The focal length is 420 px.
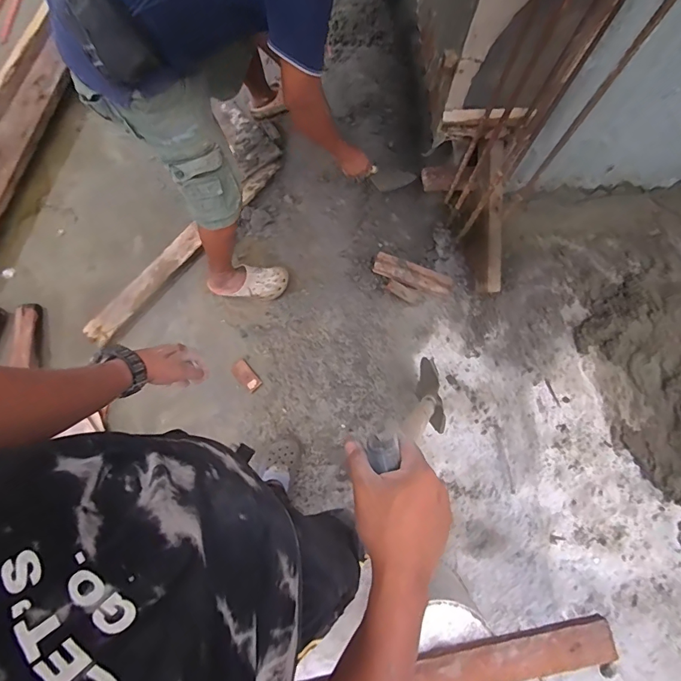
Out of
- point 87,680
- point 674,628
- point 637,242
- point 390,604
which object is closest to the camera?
point 87,680

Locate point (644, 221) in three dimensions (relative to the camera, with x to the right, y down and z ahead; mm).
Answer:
(1069, -420, 1461)

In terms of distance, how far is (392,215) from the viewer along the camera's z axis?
148.5 cm

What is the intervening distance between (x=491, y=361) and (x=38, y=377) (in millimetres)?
1298

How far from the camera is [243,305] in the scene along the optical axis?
1481 mm

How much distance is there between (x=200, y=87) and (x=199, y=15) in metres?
0.24

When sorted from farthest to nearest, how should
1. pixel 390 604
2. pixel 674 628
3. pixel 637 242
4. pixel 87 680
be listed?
1. pixel 637 242
2. pixel 674 628
3. pixel 390 604
4. pixel 87 680

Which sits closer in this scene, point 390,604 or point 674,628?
point 390,604

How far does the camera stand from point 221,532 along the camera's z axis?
1.034ft

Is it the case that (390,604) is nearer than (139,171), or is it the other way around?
(390,604)

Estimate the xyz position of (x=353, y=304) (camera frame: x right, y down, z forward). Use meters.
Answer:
(0.046, -0.129, 1.476)

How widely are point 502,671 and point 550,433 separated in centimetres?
71.8

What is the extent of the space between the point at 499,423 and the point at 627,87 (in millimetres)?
997

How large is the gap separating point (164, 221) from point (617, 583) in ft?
6.34

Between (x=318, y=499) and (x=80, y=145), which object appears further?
(x=80, y=145)

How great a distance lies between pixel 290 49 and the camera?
0.91 meters

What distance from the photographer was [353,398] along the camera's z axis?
1.41 m

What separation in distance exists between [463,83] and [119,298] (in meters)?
1.25

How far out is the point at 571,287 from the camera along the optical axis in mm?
1450

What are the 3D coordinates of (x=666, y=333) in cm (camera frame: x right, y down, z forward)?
(104.6, -2.2, 133.2)

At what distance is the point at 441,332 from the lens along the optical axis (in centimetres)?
146.4

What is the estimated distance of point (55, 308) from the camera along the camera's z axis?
4.975 feet

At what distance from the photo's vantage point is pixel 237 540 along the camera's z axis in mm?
324
